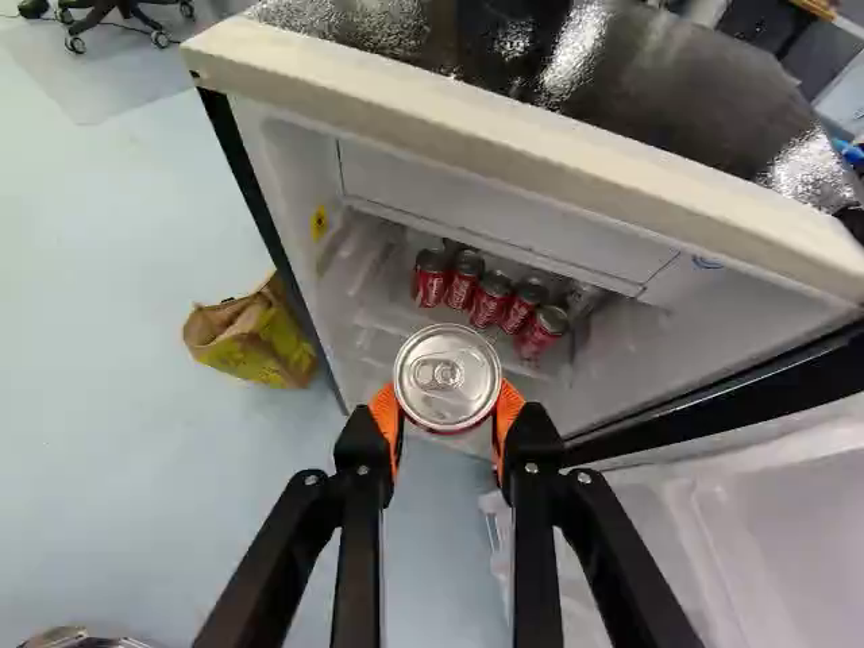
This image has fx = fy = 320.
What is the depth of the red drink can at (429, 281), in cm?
53.9
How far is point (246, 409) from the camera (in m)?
0.824
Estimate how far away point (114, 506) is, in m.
0.681
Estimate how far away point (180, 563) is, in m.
0.660
